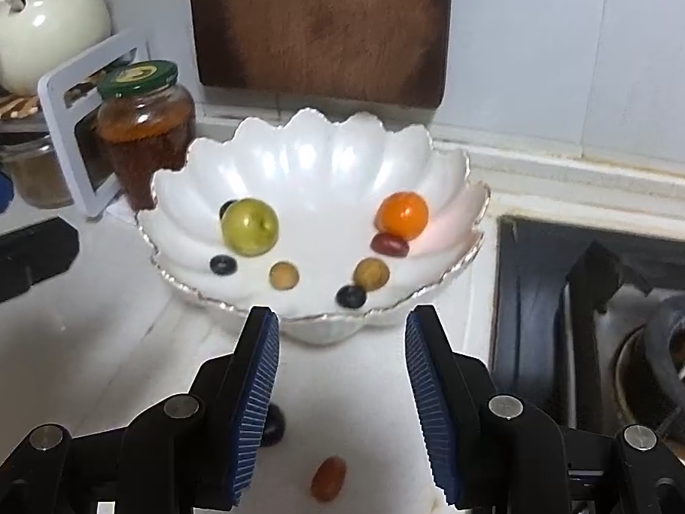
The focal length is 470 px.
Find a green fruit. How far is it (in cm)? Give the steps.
Location: (249, 224)
Opposite edges: (249, 198), (249, 256)
Size in pixels = 256 - 198 = 58 px
Physical size ≈ 4.8 cm
Depth = focal length × physical size / size in pixels = 470 × 4.8 / 58 = 38.9 cm
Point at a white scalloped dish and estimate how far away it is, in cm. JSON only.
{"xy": [324, 176], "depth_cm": 47.9}
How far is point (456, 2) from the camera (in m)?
0.401
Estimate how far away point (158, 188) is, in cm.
38.2
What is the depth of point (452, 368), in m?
0.091
